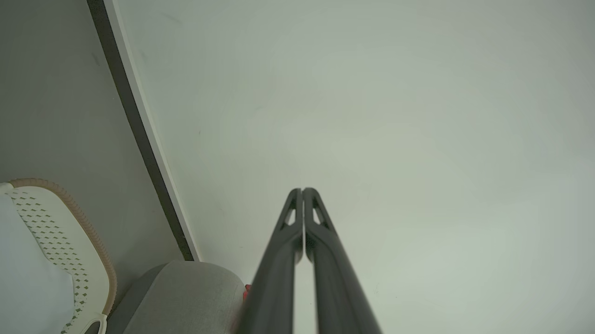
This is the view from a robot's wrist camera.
the spot at [432, 298] camera range - 106 centimetres
the spot at [136, 67] camera range - 58 centimetres
the spot at [177, 305] camera range - 57 centimetres
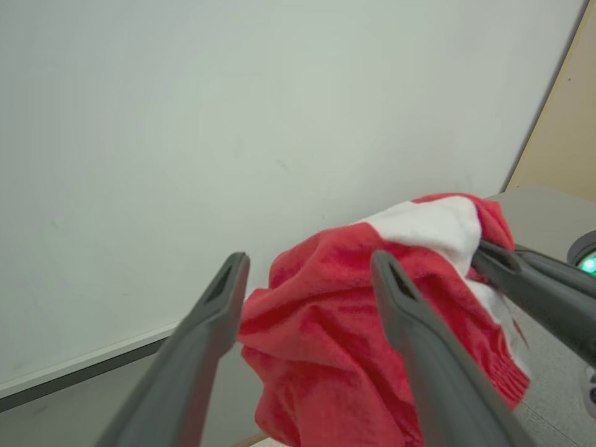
the spot at [294, 136] camera range - 70 centimetres
the spot at [371, 426] camera range - 14 centimetres
the spot at [275, 39] camera range - 58 centimetres
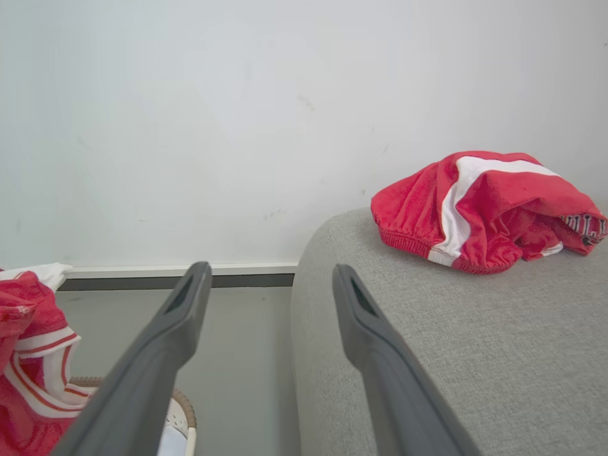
the spot at [346, 252] camera range - 36 centimetres
the spot at [104, 161] camera range - 59 centimetres
the spot at [363, 336] camera range - 8 centimetres
